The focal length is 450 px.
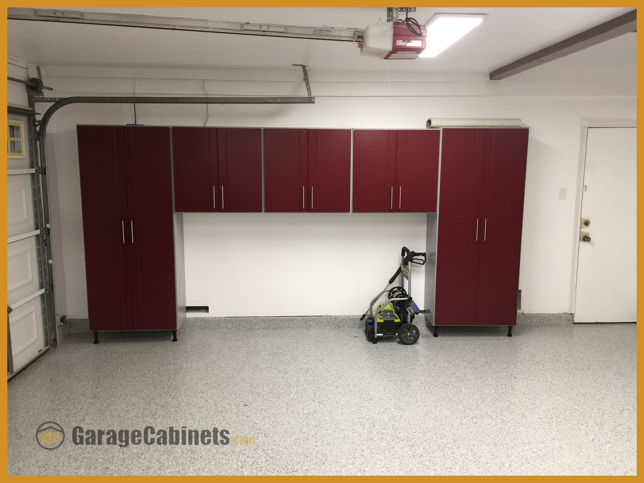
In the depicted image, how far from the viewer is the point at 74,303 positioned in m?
4.82

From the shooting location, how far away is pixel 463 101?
477cm

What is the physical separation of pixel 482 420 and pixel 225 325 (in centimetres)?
285

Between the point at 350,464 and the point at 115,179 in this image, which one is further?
the point at 115,179

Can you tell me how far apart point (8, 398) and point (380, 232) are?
3.62 metres

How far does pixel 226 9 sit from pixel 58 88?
266 cm

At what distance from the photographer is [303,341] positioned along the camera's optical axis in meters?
4.64

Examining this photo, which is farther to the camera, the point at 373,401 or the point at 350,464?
the point at 373,401

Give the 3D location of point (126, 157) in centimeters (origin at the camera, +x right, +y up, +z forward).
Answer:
(-186, 80, 430)

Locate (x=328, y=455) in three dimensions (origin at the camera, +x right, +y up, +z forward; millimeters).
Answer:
(41, -1327, 2807)

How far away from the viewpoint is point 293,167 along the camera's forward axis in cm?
447

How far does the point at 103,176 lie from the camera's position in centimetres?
432

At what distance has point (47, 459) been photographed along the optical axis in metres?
2.75

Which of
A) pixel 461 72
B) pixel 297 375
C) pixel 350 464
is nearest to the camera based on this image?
pixel 350 464

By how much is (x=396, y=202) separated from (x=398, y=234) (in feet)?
1.69

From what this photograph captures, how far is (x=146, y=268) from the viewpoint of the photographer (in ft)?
14.7

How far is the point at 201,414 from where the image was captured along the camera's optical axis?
3266 mm

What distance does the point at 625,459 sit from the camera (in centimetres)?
275

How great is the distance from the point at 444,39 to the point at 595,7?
0.91 metres

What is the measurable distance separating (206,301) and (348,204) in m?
1.90

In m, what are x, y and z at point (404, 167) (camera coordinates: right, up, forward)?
(0.83, 0.73, 4.51)

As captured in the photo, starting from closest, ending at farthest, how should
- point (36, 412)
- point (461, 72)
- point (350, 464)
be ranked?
1. point (350, 464)
2. point (36, 412)
3. point (461, 72)

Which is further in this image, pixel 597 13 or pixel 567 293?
pixel 567 293
